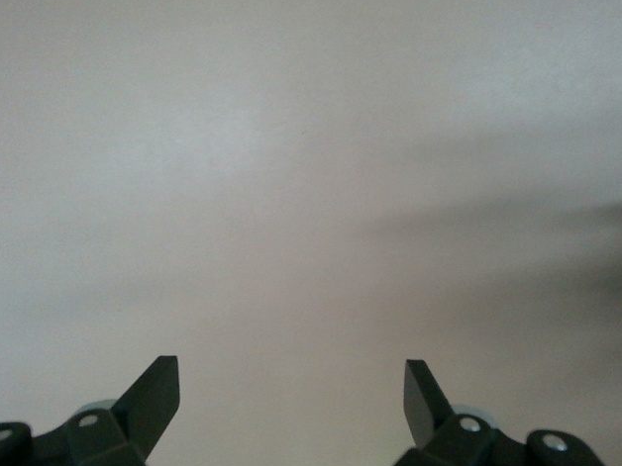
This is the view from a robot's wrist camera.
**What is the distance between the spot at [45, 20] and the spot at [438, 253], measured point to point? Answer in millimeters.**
It comes to 587 mm.

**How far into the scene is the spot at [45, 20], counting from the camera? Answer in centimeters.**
The depth is 48.6 cm.

